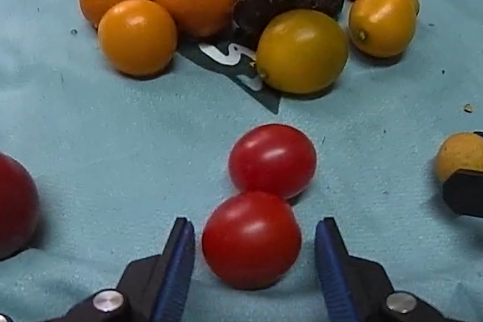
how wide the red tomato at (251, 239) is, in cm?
About 3.1 centimeters across.
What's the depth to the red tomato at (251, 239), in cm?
11.1 centimeters, roughly.
